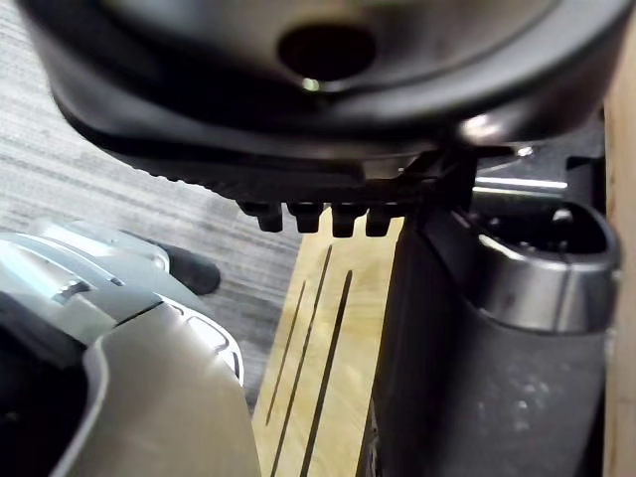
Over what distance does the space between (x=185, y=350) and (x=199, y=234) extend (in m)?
0.481

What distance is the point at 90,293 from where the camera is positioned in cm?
13.3

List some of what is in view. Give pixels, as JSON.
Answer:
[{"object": "wooden panel", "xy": [318, 398]}]

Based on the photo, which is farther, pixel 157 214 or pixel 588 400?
pixel 157 214

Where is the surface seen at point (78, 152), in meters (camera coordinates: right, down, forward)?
(-0.439, -0.179, 0.513)

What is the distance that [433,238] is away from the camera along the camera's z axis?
0.189 ft

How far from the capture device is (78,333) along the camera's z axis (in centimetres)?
11.4

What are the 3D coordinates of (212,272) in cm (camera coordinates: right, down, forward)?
(-21.7, 3.2, 54.4)

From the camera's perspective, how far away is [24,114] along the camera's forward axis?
49.4 cm

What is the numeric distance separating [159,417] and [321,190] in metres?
0.087

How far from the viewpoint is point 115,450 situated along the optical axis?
3.07 inches

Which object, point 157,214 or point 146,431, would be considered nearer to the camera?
point 146,431

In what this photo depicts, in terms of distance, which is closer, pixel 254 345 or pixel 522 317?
pixel 522 317

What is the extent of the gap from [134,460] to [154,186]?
56.4 cm

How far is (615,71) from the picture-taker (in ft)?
0.143

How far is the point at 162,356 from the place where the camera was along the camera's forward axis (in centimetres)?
11.2

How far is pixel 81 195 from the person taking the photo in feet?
1.666
